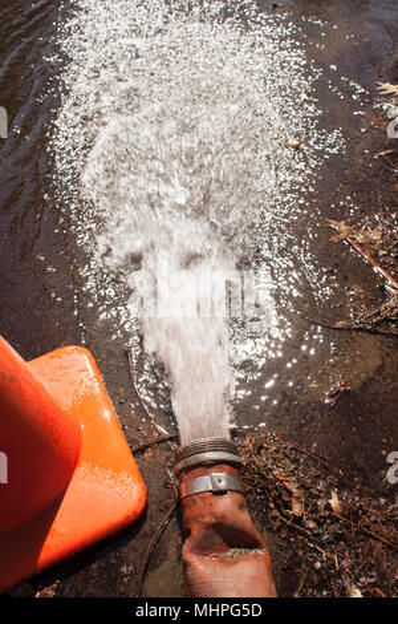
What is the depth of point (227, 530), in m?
0.865
